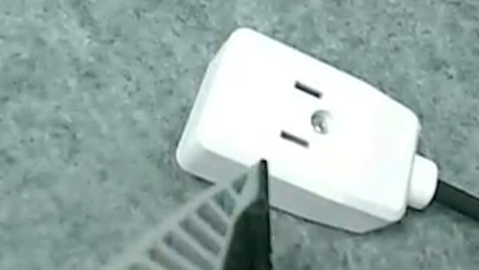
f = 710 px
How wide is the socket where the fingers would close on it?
About 33 mm.
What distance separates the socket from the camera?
Maybe 154 mm.
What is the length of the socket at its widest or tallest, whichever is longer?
I'd say 57 mm.
